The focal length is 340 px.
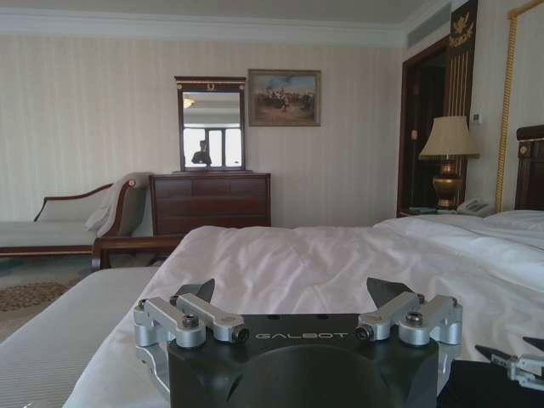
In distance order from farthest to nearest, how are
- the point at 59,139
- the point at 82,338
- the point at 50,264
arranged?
1. the point at 59,139
2. the point at 50,264
3. the point at 82,338

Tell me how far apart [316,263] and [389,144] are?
314.7 cm

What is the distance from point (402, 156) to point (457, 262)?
2.911m

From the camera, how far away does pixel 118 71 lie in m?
3.470

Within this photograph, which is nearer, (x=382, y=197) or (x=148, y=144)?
(x=148, y=144)

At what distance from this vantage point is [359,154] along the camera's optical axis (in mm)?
3890

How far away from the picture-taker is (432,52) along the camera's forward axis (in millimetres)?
3186

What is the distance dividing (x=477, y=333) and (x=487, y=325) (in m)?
0.057

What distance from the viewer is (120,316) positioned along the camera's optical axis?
1169 mm

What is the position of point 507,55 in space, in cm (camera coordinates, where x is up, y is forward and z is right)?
(107.7, 234.4, 164.6)

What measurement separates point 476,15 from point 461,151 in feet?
3.678

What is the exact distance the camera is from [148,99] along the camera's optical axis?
11.621 ft

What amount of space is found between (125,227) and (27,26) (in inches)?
87.75

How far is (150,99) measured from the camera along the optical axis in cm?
354.6

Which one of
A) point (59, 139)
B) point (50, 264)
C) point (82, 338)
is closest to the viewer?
point (82, 338)

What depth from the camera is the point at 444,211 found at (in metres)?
2.563

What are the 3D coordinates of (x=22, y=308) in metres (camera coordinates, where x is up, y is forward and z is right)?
(-0.670, 2.213, -1.670)

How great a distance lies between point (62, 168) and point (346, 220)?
3.184m

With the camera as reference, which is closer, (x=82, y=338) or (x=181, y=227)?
(x=82, y=338)

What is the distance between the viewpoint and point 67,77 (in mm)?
3421

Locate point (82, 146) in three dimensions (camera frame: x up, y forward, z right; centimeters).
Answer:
(65.4, 352.6, -201.6)

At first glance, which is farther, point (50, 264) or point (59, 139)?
point (59, 139)

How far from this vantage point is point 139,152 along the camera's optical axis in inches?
141.91
